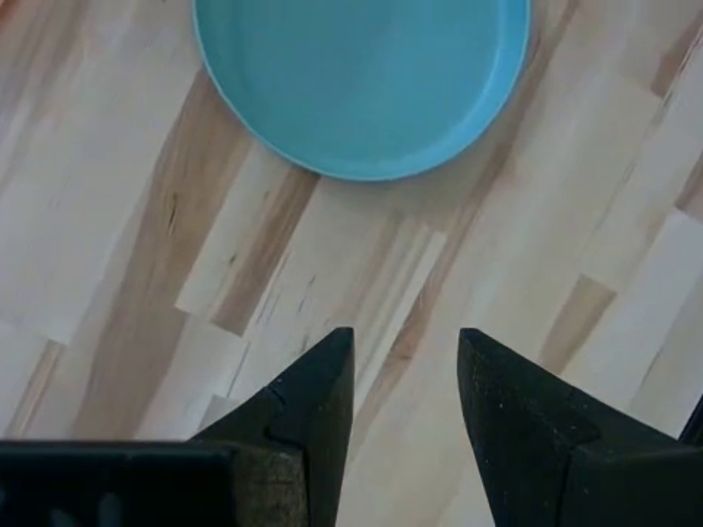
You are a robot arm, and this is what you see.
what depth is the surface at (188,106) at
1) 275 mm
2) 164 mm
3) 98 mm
1)
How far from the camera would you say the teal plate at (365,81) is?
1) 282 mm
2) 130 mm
1)
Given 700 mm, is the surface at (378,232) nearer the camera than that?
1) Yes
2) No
1)
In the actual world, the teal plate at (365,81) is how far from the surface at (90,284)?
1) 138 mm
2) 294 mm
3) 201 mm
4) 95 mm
3)
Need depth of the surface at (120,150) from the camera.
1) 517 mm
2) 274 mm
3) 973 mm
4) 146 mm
2)
